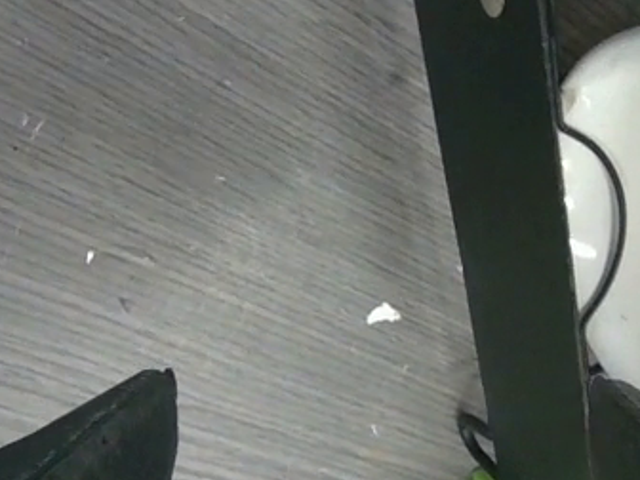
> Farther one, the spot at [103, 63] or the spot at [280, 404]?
spot at [280, 404]
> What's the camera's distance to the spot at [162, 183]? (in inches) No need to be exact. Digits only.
8
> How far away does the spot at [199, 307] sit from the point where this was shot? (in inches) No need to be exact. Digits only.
9
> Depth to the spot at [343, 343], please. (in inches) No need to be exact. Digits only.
9
